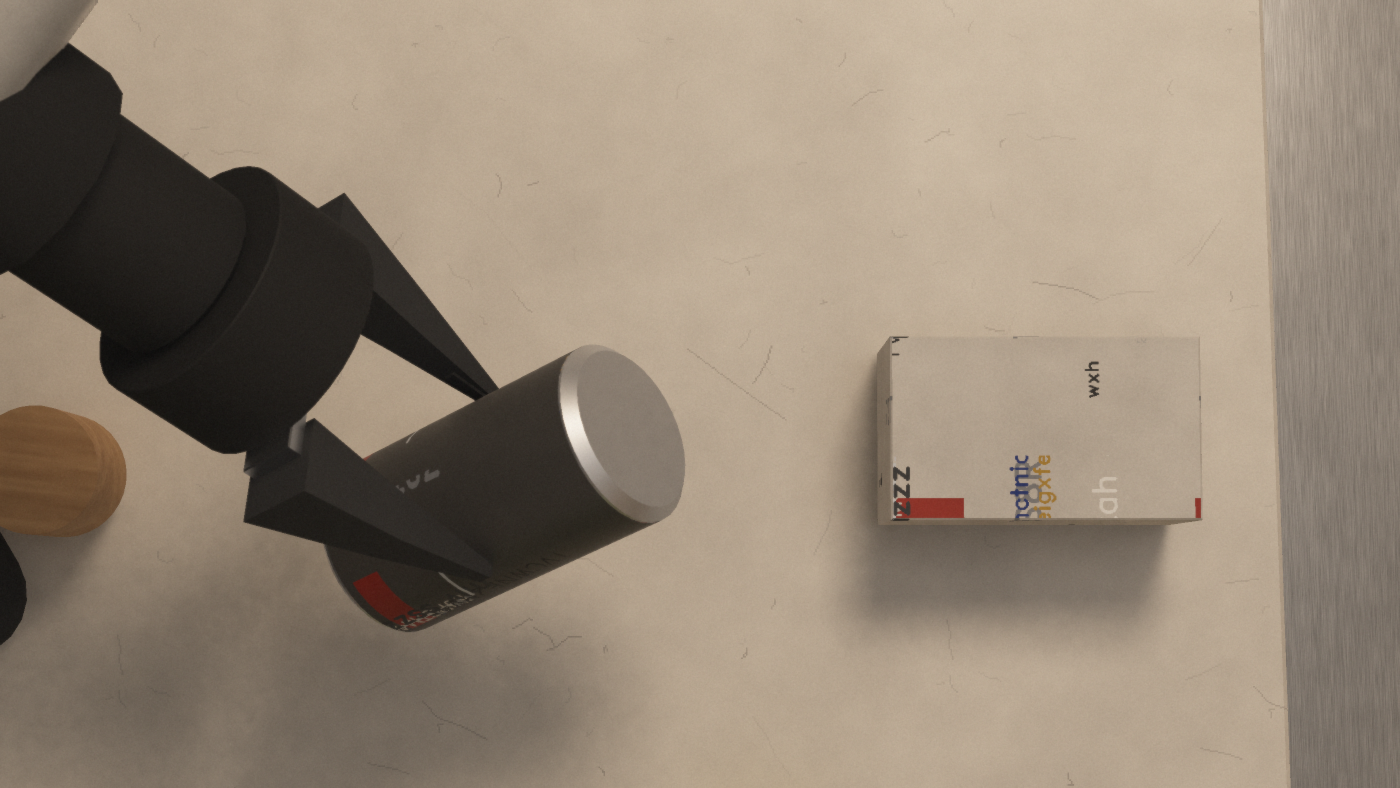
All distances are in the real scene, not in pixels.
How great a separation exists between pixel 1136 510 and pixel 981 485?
2.37 inches

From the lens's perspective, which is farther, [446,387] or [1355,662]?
[1355,662]

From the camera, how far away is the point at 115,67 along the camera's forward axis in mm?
1052

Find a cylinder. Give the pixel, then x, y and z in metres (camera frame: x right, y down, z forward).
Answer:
(57, 472), at (-0.253, 0.031, 0.989)

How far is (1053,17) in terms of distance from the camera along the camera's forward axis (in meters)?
1.053

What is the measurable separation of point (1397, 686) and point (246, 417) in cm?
120.2

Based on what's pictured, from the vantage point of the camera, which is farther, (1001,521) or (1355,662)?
(1355,662)

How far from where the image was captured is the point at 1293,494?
1.802 m

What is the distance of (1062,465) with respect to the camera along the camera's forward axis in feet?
3.167

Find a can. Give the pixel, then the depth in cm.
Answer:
(525, 483), 85.0 cm

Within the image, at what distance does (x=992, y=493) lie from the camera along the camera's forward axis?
3.164ft

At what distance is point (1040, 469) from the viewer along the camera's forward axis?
965mm

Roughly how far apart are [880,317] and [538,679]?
0.674ft

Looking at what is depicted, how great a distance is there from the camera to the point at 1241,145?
1049mm

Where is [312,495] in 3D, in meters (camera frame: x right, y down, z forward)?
(-0.122, 0.032, 0.792)

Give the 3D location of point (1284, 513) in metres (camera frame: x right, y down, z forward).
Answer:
(0.418, 0.086, 1.801)

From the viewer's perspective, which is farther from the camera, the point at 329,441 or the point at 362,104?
the point at 362,104

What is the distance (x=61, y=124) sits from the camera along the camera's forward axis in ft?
2.402

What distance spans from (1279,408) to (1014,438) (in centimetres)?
89.1
